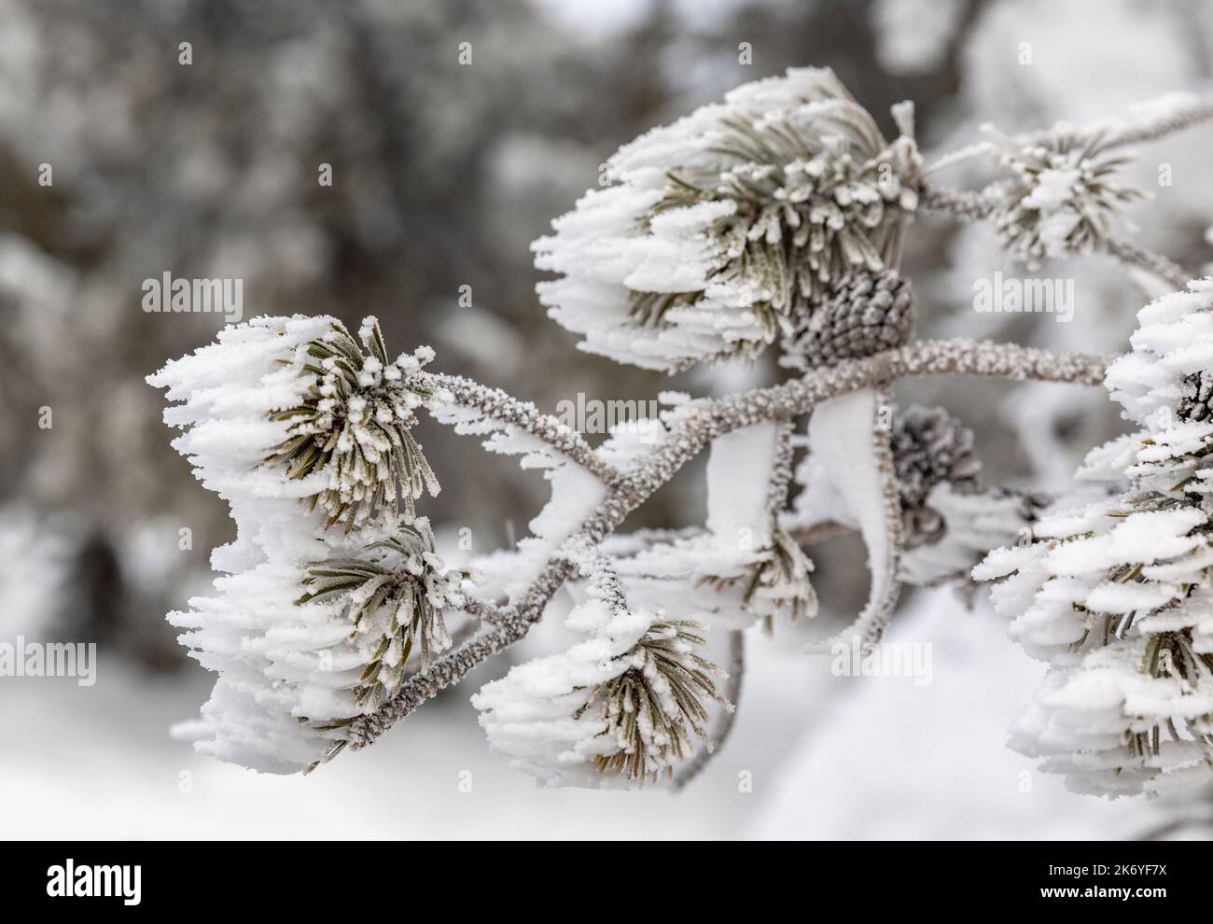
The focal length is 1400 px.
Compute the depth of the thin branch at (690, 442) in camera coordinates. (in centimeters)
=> 38.6 cm
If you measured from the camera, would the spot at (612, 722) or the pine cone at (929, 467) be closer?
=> the spot at (612, 722)
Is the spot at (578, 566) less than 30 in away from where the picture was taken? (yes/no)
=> yes
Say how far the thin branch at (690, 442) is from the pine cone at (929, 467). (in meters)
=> 0.111 m
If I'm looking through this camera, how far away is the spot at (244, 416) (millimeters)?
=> 323 mm
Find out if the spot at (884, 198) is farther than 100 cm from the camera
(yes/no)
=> no
